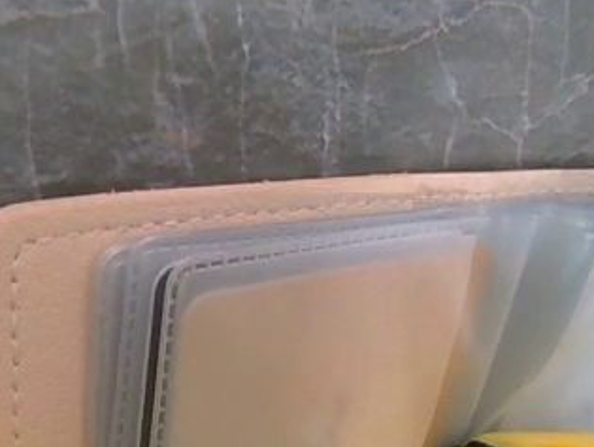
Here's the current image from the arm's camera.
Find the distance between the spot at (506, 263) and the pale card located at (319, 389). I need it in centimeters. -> 4 cm
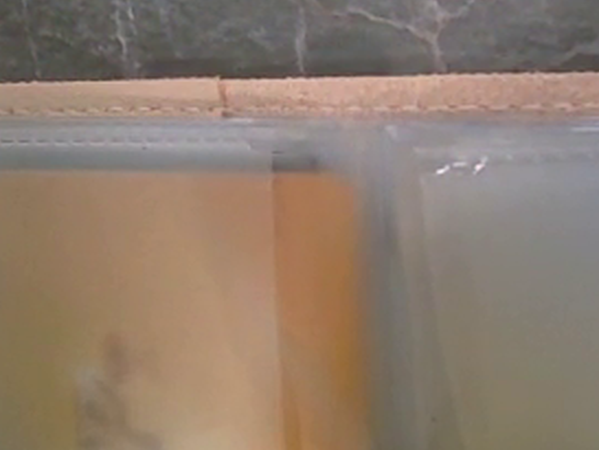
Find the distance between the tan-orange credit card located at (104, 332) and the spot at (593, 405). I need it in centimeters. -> 5 cm
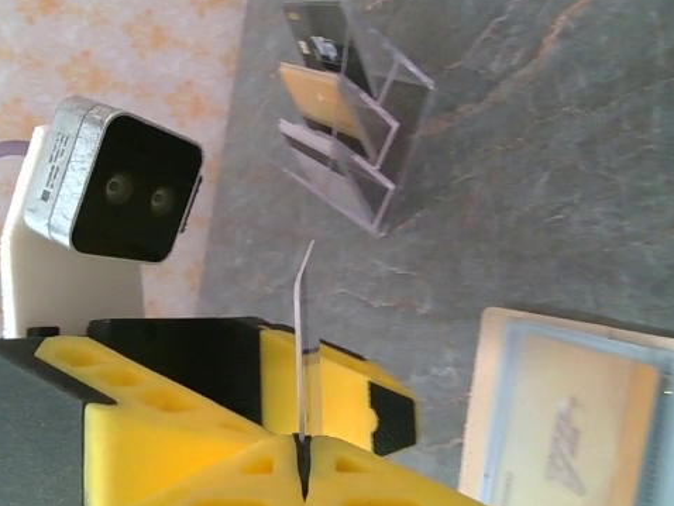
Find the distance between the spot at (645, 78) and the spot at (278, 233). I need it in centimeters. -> 31 cm
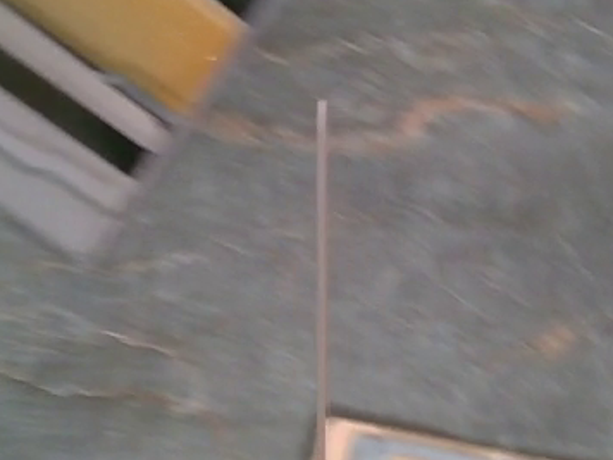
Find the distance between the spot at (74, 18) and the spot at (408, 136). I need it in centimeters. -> 14 cm
